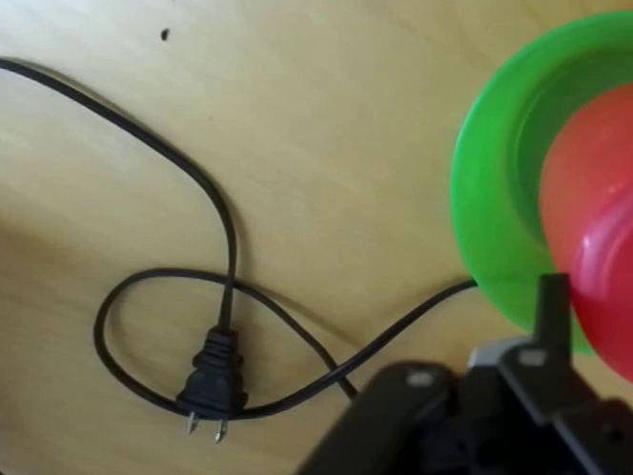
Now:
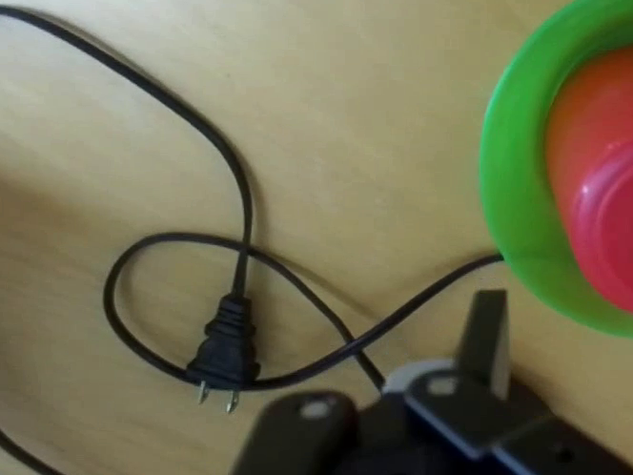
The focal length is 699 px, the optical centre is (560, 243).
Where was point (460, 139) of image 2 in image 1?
[435, 171]
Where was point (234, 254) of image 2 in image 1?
[220, 287]
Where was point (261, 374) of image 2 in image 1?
[249, 403]
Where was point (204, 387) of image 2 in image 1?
[193, 418]
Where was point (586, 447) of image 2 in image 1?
on the gripper
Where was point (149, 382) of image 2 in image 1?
[139, 414]
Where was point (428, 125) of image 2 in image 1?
[403, 159]
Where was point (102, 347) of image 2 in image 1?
[93, 381]
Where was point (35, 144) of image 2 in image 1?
[26, 188]
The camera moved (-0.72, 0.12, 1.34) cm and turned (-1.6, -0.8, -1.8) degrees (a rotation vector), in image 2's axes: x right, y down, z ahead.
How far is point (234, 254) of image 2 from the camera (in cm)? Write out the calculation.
Same point in image 1: (220, 287)
Lens distortion: small
Corrected for the turn = (220, 287) rotated by (1.6, 0.8, 1.8) degrees = (231, 257)
Shift in x = 231 - 234 = -3 px, too small to triangulate
Depth: about 27.7 cm
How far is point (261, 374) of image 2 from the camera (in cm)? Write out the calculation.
Same point in image 1: (249, 403)
Lens distortion: small
Corrected for the turn = (249, 403) rotated by (1.6, 0.8, 1.8) degrees = (258, 372)
Shift in x = 258 - 261 = -3 px, too small to triangulate
Depth: about 29.9 cm
